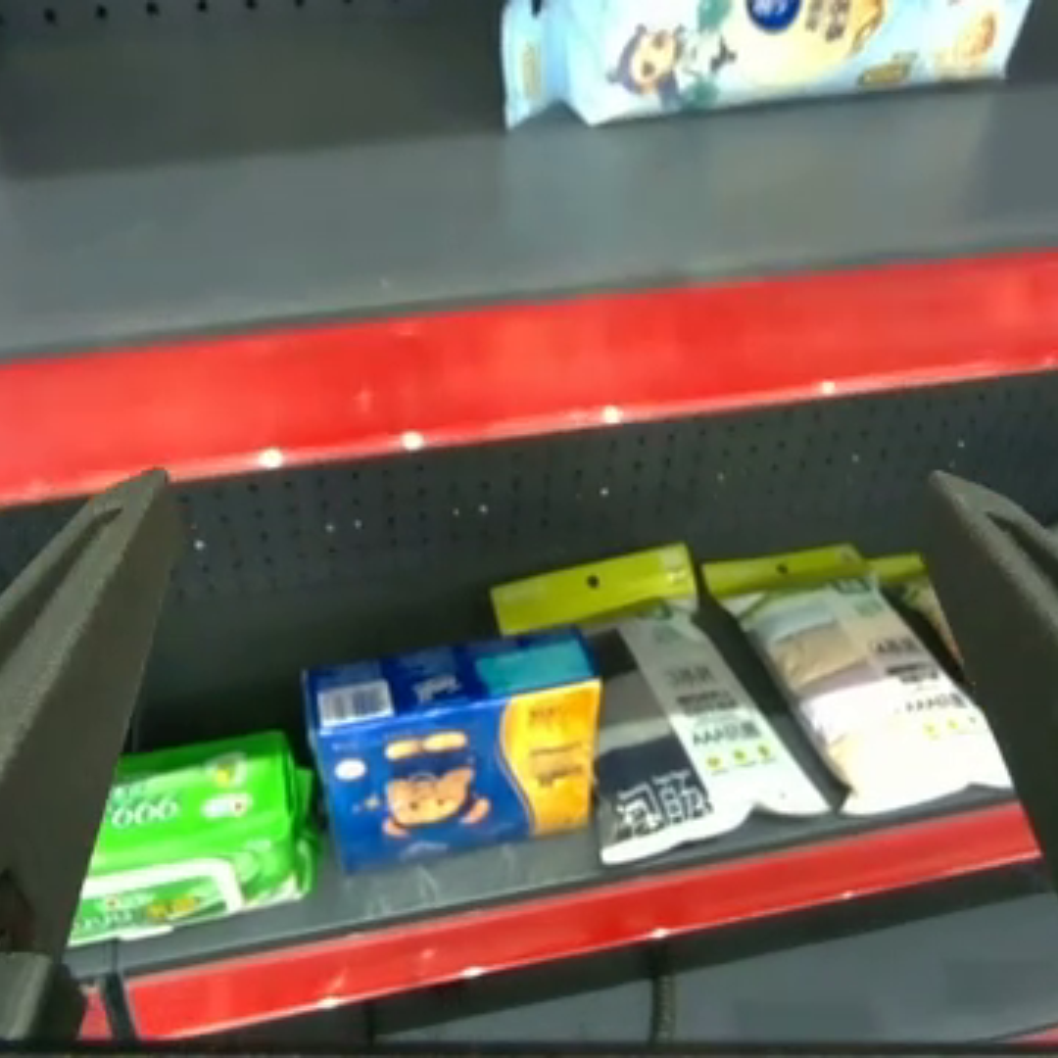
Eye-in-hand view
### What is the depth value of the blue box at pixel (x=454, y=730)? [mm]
approximately 527 mm

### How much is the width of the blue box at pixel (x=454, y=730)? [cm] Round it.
approximately 16 cm

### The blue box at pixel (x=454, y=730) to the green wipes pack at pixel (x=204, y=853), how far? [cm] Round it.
approximately 15 cm

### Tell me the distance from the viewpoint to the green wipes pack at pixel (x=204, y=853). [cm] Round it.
approximately 52 cm

